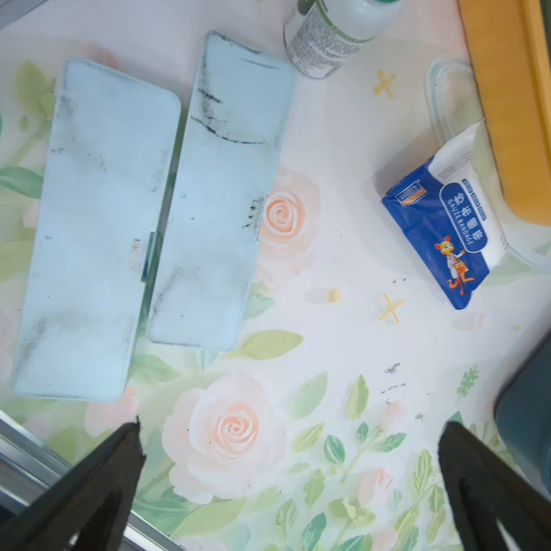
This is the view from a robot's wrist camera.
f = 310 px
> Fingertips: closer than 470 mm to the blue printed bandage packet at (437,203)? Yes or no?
yes
